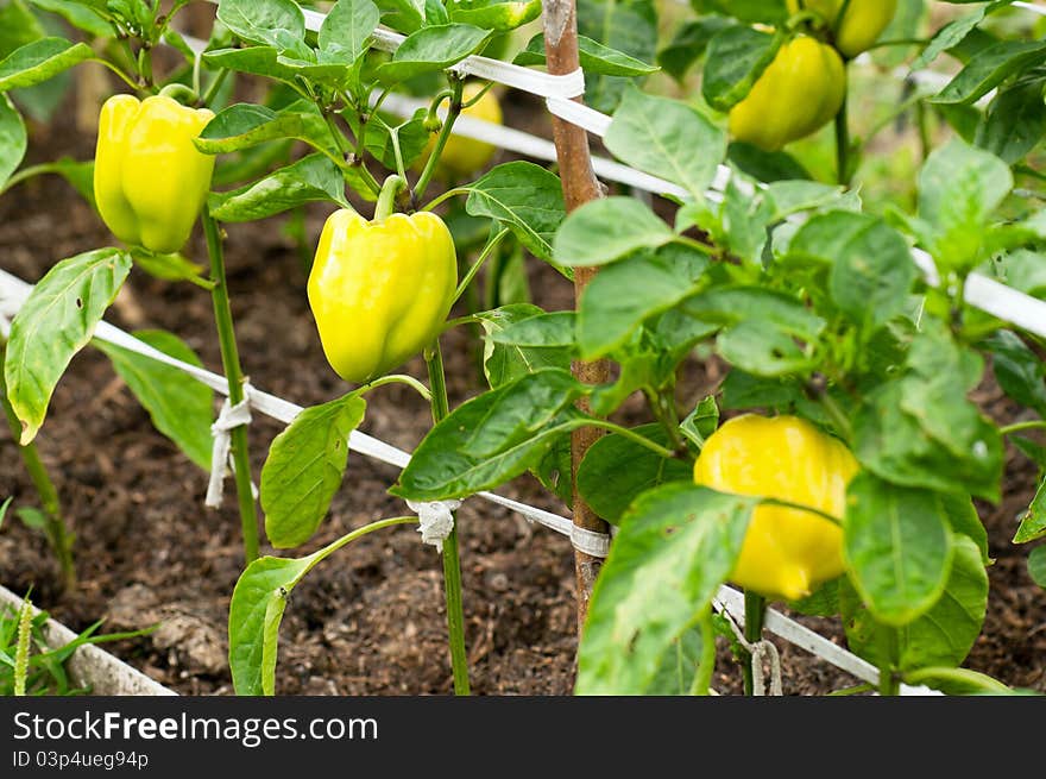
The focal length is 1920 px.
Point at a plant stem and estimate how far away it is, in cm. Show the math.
Pixel: (233, 383)
Edges: (205, 205), (251, 561)
Apparent span = √((251 - 205)² + (561 - 205)²) = 359 px
True span ≈ 22.1 cm
Distance = focal length · true span / apparent span = 1920 · 22.1 / 359 = 118.2 cm
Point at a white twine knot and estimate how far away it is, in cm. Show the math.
Pixel: (225, 446)
Edges: (212, 508), (245, 382)
Apparent span = √((245 - 212)² + (508 - 382)²) = 130 px
True span ≈ 8.3 cm
Distance = focal length · true span / apparent span = 1920 · 8.3 / 130 = 122.6 cm
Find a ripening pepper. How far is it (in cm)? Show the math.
Pixel: (787, 478)
Edges: (758, 416), (808, 592)
Apparent span = √((808 - 758)² + (592 - 416)²) = 183 px
True span ≈ 8.3 cm
Distance = focal length · true span / apparent span = 1920 · 8.3 / 183 = 87.1 cm
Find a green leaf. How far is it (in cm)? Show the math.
Pixel: (659, 585)
Edges: (594, 692), (713, 492)
Apparent span = √((713 - 594)² + (692 - 492)²) = 233 px
True span ≈ 10.0 cm
Distance = focal length · true span / apparent span = 1920 · 10.0 / 233 = 82.4 cm
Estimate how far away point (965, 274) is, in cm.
84.6
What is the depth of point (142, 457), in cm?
161.3
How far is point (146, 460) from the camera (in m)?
1.606
